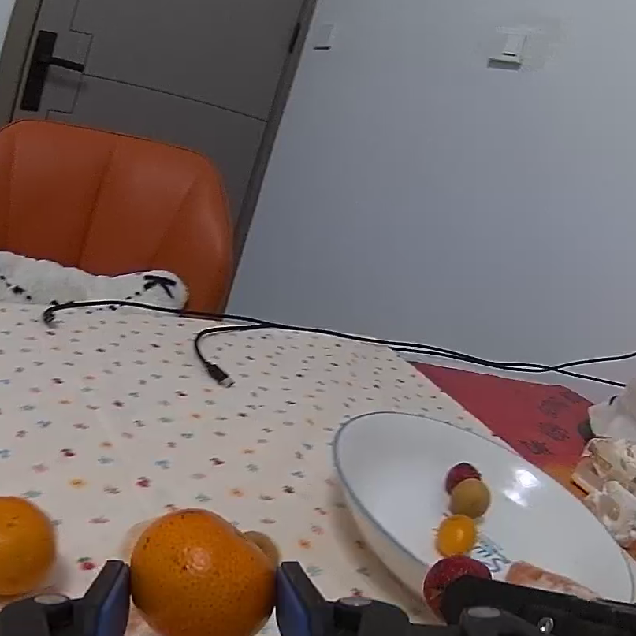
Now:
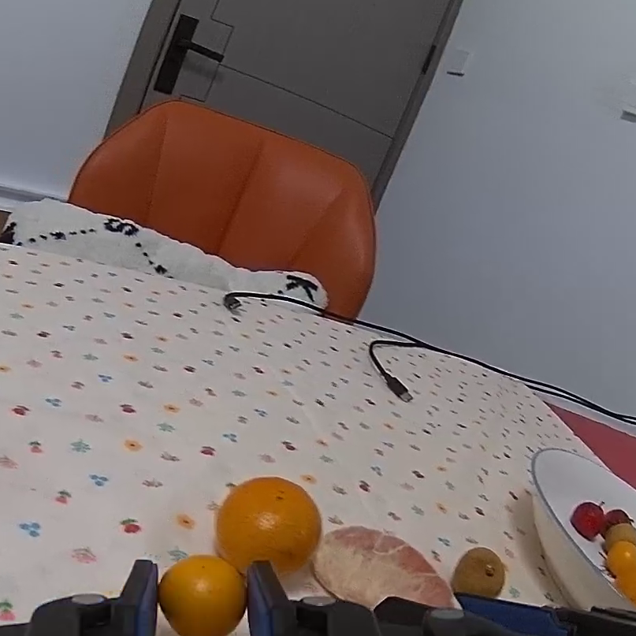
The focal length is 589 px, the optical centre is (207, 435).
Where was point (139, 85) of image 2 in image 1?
[6, 106]
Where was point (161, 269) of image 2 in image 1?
[18, 289]
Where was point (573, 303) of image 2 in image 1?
[458, 257]
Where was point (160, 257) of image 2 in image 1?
[17, 278]
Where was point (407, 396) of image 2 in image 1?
[228, 382]
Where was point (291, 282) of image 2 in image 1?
[148, 282]
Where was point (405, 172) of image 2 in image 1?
[282, 153]
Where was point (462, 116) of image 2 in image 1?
[332, 89]
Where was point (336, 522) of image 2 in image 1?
[103, 522]
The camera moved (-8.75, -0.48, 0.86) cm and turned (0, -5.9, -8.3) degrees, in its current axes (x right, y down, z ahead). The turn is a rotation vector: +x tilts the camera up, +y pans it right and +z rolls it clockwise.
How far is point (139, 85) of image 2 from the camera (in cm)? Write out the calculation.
Same point in image 1: (6, 106)
Lens distortion: too large to triangulate
Depth by eye ≈ 137.9 cm
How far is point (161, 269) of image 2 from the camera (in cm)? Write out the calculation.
Same point in image 1: (18, 289)
Lens distortion: too large to triangulate
Depth by eye ≈ 78.7 cm
